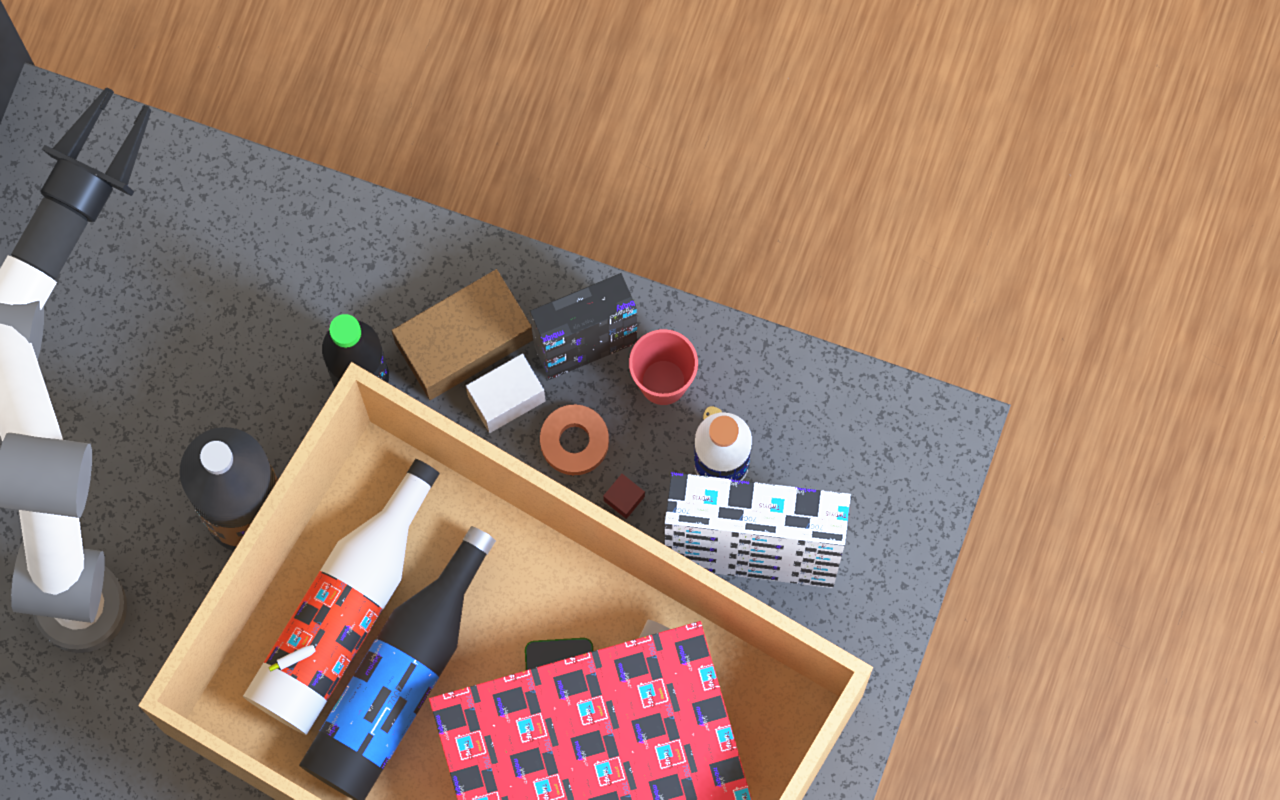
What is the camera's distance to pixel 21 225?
14.799 feet

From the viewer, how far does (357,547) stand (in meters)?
4.364

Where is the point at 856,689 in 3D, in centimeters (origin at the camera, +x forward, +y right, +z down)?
(418.8, 21.2, 28.4)

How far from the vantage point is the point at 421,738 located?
4.398 metres

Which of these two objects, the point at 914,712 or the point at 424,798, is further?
the point at 914,712

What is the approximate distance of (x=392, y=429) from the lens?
4426 millimetres

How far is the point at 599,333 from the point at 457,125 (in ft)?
3.225

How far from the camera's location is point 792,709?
14.445 feet

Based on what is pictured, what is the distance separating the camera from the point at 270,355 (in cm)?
448.2

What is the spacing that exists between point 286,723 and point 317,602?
0.429 feet

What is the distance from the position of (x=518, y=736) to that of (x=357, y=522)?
316mm

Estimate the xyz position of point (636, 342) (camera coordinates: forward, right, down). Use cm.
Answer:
(447.6, -0.4, -6.0)

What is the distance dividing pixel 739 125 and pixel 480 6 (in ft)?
1.168

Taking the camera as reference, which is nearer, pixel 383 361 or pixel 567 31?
pixel 383 361

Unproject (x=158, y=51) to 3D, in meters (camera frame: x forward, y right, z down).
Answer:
(5.305, -0.598, -0.433)

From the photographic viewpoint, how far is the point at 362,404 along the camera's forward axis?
4.364 meters

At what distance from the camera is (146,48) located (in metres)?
5.306

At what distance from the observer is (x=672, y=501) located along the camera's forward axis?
13.685 feet

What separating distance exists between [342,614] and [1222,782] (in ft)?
4.219

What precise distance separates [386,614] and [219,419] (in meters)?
0.272
